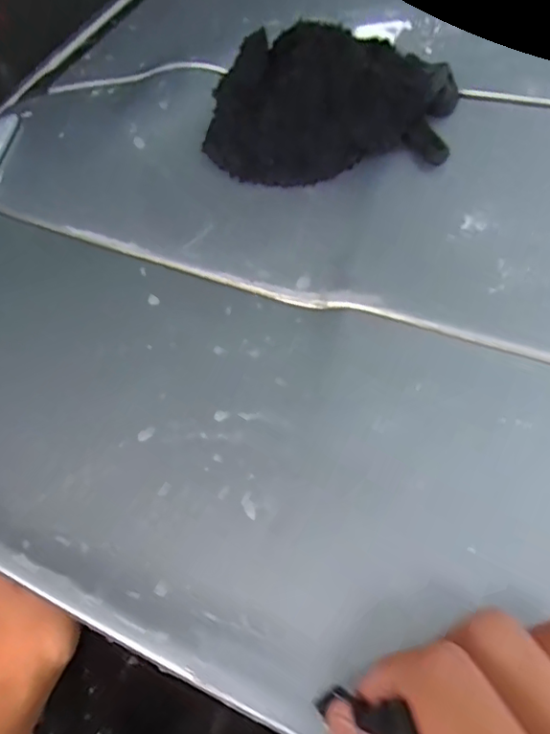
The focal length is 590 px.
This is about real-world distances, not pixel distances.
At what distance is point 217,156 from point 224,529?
23.1cm

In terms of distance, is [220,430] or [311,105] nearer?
[220,430]

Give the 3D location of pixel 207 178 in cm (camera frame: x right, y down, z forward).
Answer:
(-4.3, -11.9, 37.1)

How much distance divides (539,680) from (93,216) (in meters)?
0.356

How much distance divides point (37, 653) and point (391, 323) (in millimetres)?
296

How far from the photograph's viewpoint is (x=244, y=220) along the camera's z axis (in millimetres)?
352

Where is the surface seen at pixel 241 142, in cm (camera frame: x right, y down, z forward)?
(-2.0, -13.3, 34.8)

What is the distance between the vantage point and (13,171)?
0.444m

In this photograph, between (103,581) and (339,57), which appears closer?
(103,581)

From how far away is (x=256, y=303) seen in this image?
0.318 m

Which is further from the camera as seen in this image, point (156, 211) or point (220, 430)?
point (156, 211)

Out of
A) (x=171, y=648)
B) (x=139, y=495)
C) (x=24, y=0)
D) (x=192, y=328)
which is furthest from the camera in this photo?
(x=24, y=0)

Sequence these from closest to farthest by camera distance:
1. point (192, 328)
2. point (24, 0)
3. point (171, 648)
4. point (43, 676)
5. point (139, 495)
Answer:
point (171, 648), point (139, 495), point (192, 328), point (43, 676), point (24, 0)

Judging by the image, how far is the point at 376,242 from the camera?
1.052ft

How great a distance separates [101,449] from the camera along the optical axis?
0.282 metres

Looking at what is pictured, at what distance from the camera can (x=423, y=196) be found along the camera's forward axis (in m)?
0.329

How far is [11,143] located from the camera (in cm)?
45.9

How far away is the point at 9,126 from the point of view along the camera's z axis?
47.3cm

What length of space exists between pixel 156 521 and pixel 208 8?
44.5 cm

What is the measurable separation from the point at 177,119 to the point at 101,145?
0.061 m

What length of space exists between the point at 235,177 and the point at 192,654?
0.868 feet

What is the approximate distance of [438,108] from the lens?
356 millimetres

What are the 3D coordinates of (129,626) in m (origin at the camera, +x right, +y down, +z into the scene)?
(-0.058, 0.103, 0.235)
